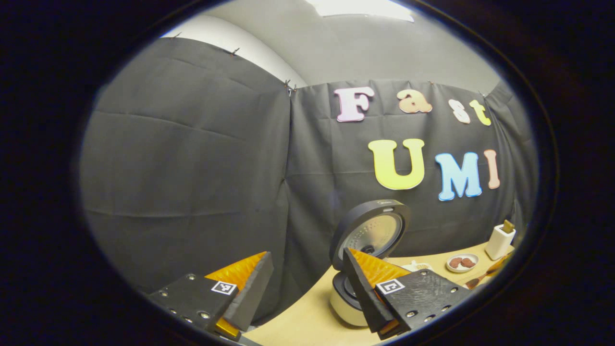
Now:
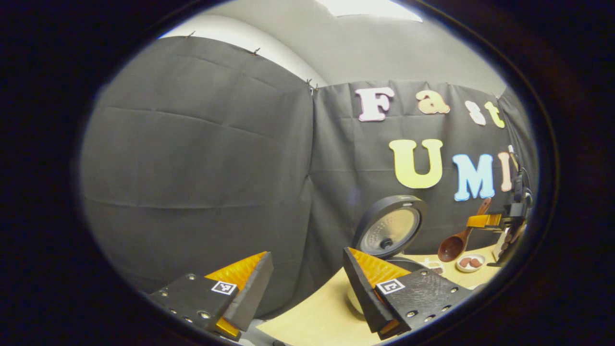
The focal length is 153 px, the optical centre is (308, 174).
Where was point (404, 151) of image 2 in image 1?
[384, 151]
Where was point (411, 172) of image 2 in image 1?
[391, 173]
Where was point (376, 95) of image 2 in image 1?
[356, 95]
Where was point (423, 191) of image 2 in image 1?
[405, 192]
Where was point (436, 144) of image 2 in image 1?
[417, 144]
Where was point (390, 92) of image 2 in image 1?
[370, 92]
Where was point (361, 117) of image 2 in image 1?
[339, 118]
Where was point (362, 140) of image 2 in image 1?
[339, 141]
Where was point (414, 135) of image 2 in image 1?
[395, 135]
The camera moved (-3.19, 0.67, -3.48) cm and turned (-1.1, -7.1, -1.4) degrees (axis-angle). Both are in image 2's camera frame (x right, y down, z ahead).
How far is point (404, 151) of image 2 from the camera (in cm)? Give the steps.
Match in image 1: (384, 151)
Lens distortion: too large to triangulate
Estimated depth: about 78.4 cm
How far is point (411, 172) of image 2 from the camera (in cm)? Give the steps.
Match in image 1: (391, 173)
Lens distortion: too large to triangulate
Estimated depth: about 74.2 cm
